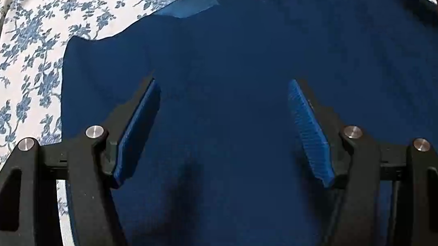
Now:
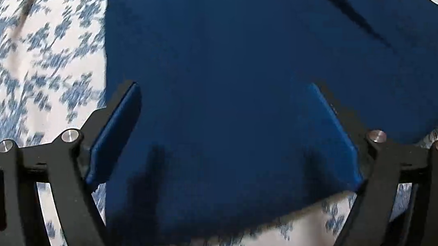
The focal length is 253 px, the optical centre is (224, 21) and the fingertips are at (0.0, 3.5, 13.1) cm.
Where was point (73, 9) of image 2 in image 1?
[31, 81]
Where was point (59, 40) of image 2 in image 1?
[21, 125]
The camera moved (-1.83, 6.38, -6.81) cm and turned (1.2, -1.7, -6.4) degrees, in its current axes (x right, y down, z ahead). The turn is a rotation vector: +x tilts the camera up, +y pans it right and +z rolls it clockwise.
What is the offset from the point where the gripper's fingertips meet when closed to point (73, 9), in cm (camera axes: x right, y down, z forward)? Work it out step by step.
Match in image 1: (31, 81)
Lens distortion: too large to triangulate
Depth ≈ 29.3 cm
Right of the camera ≈ -20.1 cm
Down from the camera ≈ -1.5 cm
Offset = (right, down, depth) - fingertips = (-20.1, -1.5, 29.3) - (0.0, 3.5, 13.1) = (-20.1, -5.0, 16.2) cm
Would the fingertips close on that exact spot? no
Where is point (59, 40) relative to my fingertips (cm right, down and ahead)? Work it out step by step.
Match in image 1: (21, 125)
Lens distortion: too large to triangulate
Depth ≈ 24.9 cm
Right of the camera ≈ -19.3 cm
Down from the camera ≈ 2.3 cm
Offset = (right, down, depth) - fingertips = (-19.3, 2.3, 24.9) - (0.0, 3.5, 13.1) = (-19.3, -1.2, 11.8) cm
Would the fingertips close on that exact spot? no
